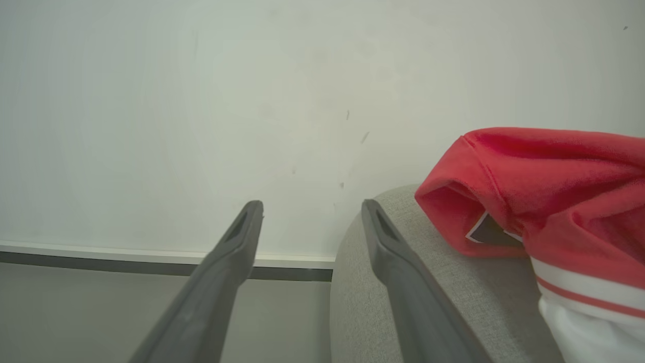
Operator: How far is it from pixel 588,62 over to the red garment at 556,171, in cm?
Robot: 41
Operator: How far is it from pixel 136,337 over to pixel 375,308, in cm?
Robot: 46
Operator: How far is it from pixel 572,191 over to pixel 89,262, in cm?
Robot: 78
